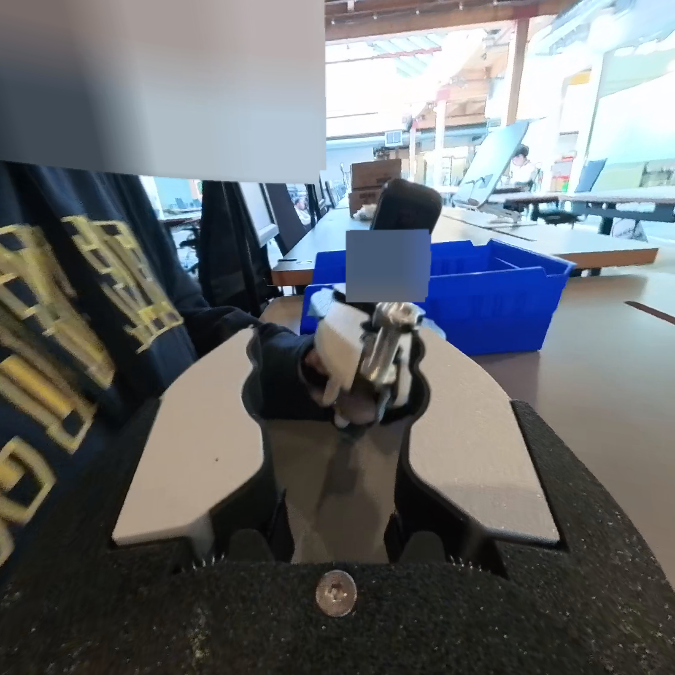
- Is the camera more than 11 cm away from the spot at pixel (52, 312)? Return a boolean.
- True
- Is the camera more than 13 cm away from the spot at pixel (183, 557)? Return a boolean.
- False
- Is the camera more than 10 cm away from the spot at pixel (604, 470)? Return a boolean.
- True
- Is the camera more than 14 cm away from the spot at pixel (465, 476)? Return a boolean.
- False
